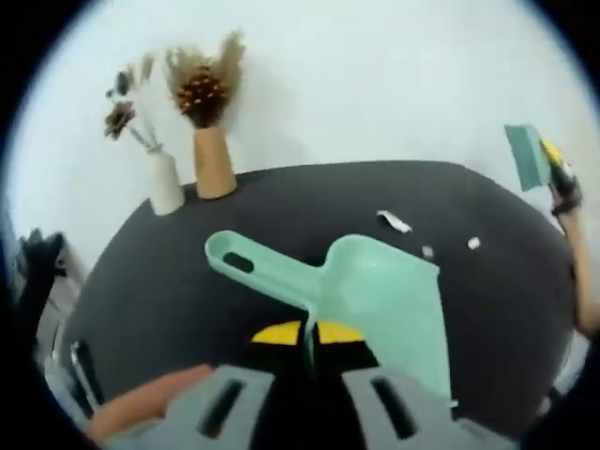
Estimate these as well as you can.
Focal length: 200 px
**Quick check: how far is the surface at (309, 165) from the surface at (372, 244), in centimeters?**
around 39.8 centimeters

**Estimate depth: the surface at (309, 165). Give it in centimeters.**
around 51.3 centimeters

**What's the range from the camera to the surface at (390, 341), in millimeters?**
around 114 millimeters

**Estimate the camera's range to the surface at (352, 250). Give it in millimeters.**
around 167 millimeters

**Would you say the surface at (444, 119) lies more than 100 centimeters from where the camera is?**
no

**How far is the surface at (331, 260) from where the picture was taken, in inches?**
around 6.1 inches

